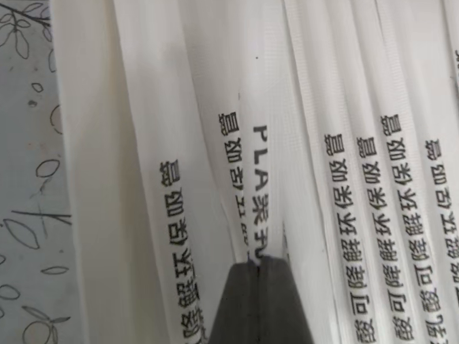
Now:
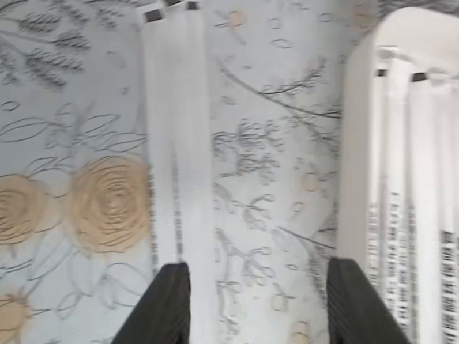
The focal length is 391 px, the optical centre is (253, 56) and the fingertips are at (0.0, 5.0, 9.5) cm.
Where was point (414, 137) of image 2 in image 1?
out of view
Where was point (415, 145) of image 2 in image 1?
[247, 3]
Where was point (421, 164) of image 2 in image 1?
[272, 34]
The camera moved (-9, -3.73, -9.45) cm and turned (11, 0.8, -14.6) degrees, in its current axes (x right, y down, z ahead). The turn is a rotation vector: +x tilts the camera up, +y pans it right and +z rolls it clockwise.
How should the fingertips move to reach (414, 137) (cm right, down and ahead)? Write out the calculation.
Match in image 1: out of view, so can't triangulate
Depth by eye ~ 21.6 cm
Right of the camera ~ 8.9 cm
Down from the camera ~ 4.2 cm
Offset = (right, down, depth) - fingertips = (8.9, 4.2, 21.6) - (0.0, 5.0, 9.5) = (8.9, -0.8, 12.1) cm
Between the fingers? no
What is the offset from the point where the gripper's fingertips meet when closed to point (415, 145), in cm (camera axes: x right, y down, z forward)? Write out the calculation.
Match in image 1: (247, 3)
Lens distortion: small
With the camera's turn undone = (247, 3) rotated by (-11, -0.8, 14.6) degrees = (246, 77)
Shift in x = 246 - 415 = -169 px
Pixels from centre = 246 - 253 = -7 px
Depth = (focal length * move right - pixels from centre * move ahead) / shift = (391 * (-9) - (-7) * (-9.45)) / (-169) = (-3519 - 66.15) / (-169) = -3585.15 / (-169) = 21.2 cm
Right of the camera ~ 8.8 cm
Down from the camera ~ 4.5 cm
Offset = (right, down, depth) - fingertips = (8.8, 4.5, 21.2) - (0.0, 5.0, 9.5) = (8.8, -0.5, 11.7) cm
Between the fingers? no
